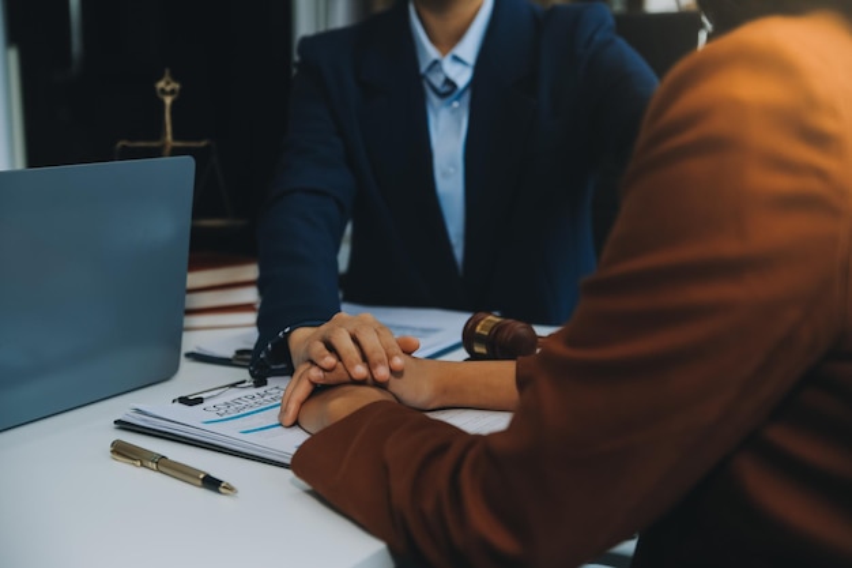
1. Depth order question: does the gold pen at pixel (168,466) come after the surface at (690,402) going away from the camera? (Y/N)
Y
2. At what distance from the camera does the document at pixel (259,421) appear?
About 94.9 cm.
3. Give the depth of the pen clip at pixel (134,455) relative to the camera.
88.9 cm, roughly.
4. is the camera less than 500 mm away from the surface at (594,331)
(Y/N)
N
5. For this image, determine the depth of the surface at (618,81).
Estimated at 138.2 cm.
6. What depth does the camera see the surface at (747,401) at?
Roughly 70.8 cm.
